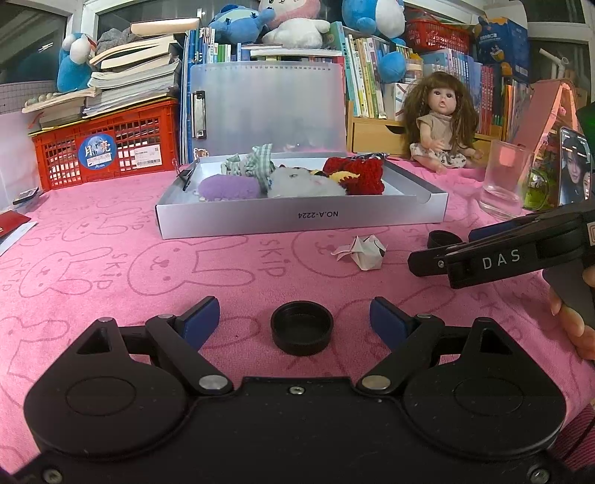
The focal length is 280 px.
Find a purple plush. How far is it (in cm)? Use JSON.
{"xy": [218, 187], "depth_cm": 29.0}
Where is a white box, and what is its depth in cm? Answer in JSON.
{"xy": [409, 200], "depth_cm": 25.7}
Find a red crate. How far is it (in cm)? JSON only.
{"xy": [149, 125], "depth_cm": 46.7}
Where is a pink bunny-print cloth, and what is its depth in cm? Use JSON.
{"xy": [96, 256], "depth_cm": 21.3}
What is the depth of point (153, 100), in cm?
43.8
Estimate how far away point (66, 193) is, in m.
0.418
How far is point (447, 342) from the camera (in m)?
0.081
